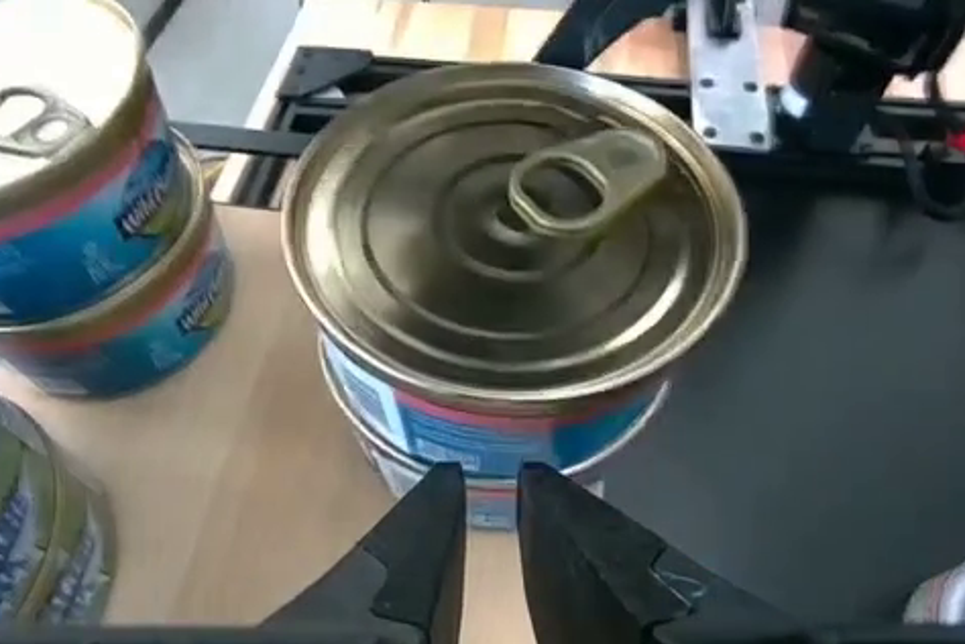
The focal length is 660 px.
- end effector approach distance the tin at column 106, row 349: 0.08 m
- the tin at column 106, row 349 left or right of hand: left
